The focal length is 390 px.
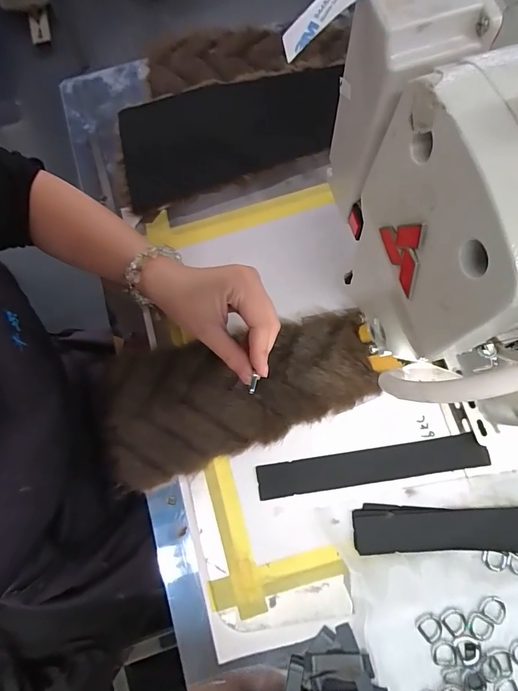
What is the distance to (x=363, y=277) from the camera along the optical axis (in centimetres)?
38.9

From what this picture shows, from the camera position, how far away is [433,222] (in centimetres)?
15.6

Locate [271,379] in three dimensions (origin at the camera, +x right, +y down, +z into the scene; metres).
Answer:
(0.012, 0.031, 0.359)

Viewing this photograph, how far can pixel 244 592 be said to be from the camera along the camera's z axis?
1.091 feet

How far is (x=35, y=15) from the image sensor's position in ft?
4.974

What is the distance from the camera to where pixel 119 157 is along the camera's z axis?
17.24 inches

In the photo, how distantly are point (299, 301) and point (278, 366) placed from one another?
0.242 ft

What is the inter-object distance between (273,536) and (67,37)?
1.892 m

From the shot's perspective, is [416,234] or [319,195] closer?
[416,234]

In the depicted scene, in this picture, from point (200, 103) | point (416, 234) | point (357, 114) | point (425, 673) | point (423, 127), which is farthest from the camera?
point (200, 103)

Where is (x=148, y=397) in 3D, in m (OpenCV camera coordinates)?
(-0.101, 0.048, 0.360)

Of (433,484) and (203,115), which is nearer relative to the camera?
(433,484)

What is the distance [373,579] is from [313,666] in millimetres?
85

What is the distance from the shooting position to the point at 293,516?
348mm

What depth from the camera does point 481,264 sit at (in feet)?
0.457

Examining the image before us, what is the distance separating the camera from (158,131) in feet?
1.383

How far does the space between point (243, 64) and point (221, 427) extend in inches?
15.02

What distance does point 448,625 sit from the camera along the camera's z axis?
12.61 inches

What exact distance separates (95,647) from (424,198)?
1.168 metres

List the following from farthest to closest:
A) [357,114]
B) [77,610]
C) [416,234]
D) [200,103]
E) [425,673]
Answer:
[77,610], [200,103], [425,673], [357,114], [416,234]

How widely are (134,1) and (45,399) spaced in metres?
1.780

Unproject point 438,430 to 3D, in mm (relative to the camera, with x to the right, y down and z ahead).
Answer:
(164, 78, 357)
